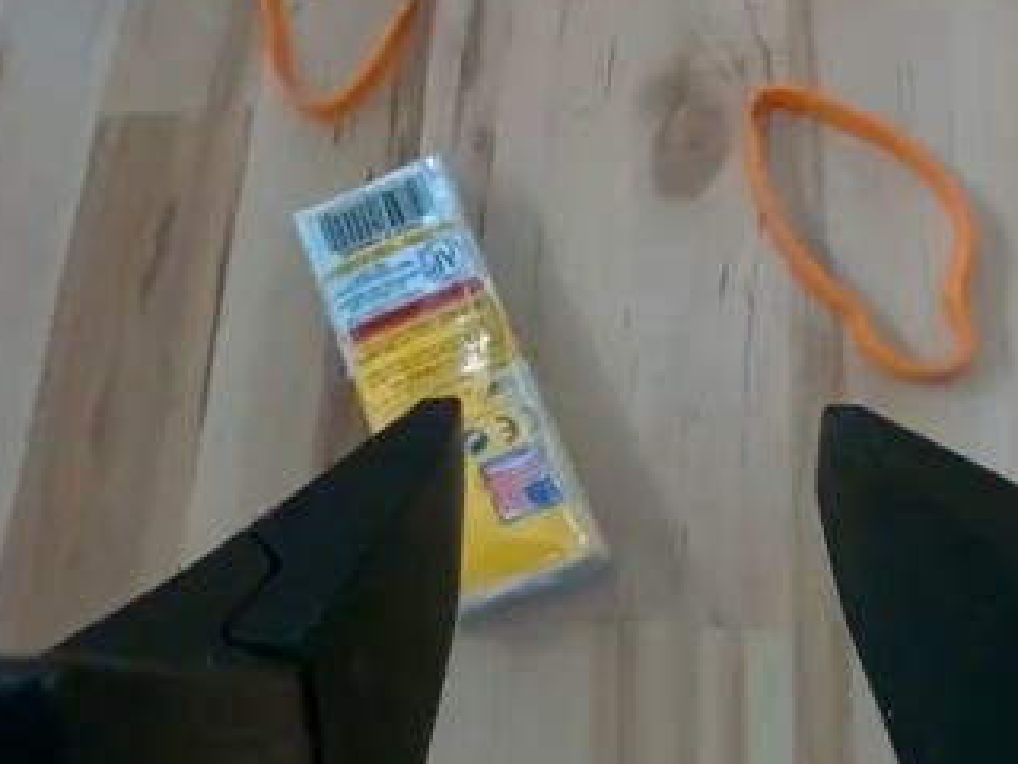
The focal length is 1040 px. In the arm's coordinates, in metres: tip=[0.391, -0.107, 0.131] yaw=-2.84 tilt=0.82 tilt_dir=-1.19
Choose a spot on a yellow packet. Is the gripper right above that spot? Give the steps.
Yellow packet: at (405, 288)
Where the gripper would land: (643, 626)
Gap right in the image ≈ -0.048 m
Gap up in the image ≈ 0.068 m
Image right, in the arm's axes = (cos(yaw), sin(yaw)) = (cos(-2.84), sin(-2.84)) = (-0.955, -0.297)
Image up, in the arm's axes = (-sin(yaw), cos(yaw)) = (0.297, -0.955)
Move = gap right × image right + gap up × image up = -0.048 × (-0.955, -0.297) + 0.068 × (0.297, -0.955) = (0.066, -0.051) m
Goal = tip + move = (0.391, -0.107) + (0.066, -0.051) = (0.457, -0.158) m
Distance to move = √(0.066² + (-0.051)²) = 0.083 m
Lined up (within 0.02 m)? 0.083 ≥ 0.02, so no
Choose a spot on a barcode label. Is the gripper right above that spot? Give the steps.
Barcode label: at (386, 211)
Where the gripper would land: (643, 626)
Gap right in the image ≈ -0.052 m
Gap up in the image ≈ 0.088 m
Image right, in the arm's axes = (cos(yaw), sin(yaw)) = (cos(-2.84), sin(-2.84)) = (-0.955, -0.297)
Image up, in the arm's axes = (-sin(yaw), cos(yaw)) = (0.297, -0.955)
Move = gap right × image right + gap up × image up = -0.052 × (-0.955, -0.297) + 0.088 × (0.297, -0.955) = (0.076, -0.069) m
Goal = tip + move = (0.391, -0.107) + (0.076, -0.069) = (0.467, -0.176) m
Distance to move = √(0.076² + (-0.069)²) = 0.103 m
Lined up (within 0.02 m)? 0.103 ≥ 0.02, so no
